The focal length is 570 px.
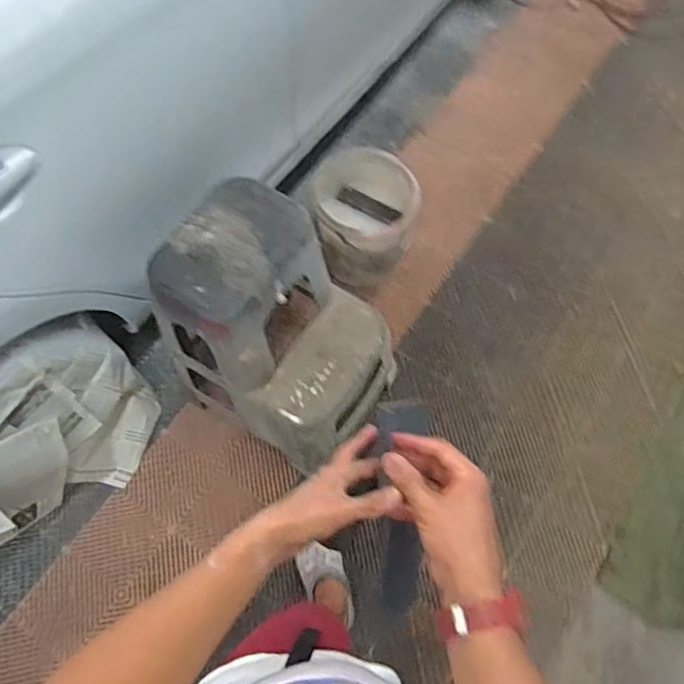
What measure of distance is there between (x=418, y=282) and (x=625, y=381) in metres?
0.708

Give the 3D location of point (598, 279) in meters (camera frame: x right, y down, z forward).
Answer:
(0.844, -0.201, 1.875)

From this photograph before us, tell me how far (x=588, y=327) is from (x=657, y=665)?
3.160ft

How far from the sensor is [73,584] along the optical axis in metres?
1.472

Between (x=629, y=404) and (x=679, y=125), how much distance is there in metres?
1.067

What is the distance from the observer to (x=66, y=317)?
121.5 centimetres

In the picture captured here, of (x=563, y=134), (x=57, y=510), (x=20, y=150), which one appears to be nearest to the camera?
(x=20, y=150)

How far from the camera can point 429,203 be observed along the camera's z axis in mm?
1999

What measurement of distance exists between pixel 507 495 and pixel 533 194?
105.8 cm

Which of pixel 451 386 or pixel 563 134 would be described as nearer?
pixel 451 386

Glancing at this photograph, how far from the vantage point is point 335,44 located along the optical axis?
161.0 cm

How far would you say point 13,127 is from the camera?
0.948 m

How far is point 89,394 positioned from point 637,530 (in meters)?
1.548

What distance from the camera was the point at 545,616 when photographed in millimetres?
1411

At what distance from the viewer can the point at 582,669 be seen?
137.2 centimetres

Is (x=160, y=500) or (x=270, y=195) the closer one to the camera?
(x=270, y=195)

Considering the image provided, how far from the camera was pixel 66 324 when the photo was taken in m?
1.235

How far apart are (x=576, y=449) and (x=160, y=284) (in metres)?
1.220

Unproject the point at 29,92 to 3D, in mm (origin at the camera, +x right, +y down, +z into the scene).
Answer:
(-493, -391, 947)

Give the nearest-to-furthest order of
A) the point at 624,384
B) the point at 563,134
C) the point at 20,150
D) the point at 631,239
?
the point at 20,150 < the point at 624,384 < the point at 631,239 < the point at 563,134

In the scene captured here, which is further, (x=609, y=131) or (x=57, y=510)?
(x=609, y=131)

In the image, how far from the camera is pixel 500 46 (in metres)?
2.370

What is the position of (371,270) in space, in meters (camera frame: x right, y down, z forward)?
(0.091, -0.208, 1.724)
